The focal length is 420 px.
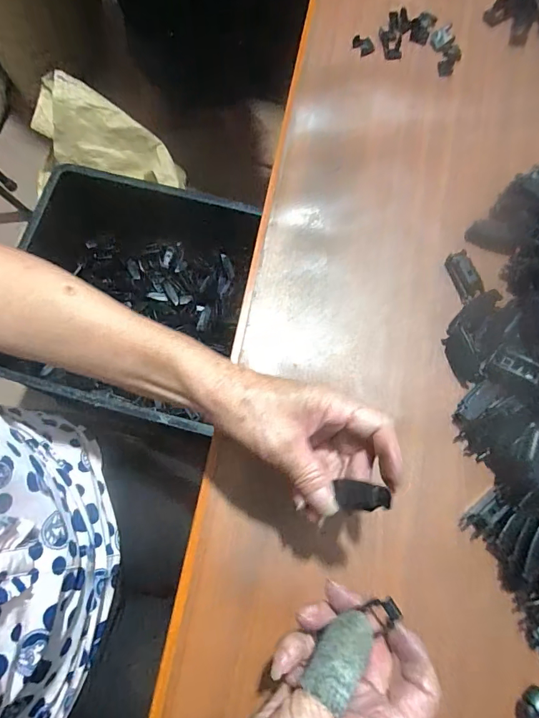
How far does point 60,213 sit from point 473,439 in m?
0.84

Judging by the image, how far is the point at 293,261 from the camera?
42.4 centimetres

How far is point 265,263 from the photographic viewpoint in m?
0.42

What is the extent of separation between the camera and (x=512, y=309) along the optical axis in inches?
15.34

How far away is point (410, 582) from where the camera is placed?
0.34 metres

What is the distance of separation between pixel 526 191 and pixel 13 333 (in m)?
0.49

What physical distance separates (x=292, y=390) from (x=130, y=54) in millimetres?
1389

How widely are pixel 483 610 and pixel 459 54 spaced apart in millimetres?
577

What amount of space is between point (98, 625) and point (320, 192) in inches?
18.74

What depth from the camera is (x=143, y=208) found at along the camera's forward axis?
85.8 centimetres

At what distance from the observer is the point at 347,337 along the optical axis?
1.308 ft

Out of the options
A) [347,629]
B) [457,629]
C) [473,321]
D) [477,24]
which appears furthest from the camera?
[477,24]

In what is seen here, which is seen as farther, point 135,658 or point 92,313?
point 135,658

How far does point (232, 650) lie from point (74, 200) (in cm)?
83.1

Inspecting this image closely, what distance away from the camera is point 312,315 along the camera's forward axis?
1.330ft

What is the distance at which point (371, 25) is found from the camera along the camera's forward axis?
0.52 meters

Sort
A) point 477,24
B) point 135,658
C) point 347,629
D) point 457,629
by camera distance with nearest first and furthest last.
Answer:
point 347,629 < point 457,629 < point 477,24 < point 135,658

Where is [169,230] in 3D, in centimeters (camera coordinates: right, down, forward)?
(-21.2, -26.6, 89.9)

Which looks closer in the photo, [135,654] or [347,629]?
[347,629]

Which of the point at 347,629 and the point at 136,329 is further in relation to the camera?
the point at 136,329

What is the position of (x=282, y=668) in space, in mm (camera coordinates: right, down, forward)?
(7, 180, 229)

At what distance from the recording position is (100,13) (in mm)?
1109

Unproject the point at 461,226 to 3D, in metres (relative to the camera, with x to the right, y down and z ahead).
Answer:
(0.189, -0.128, 0.434)
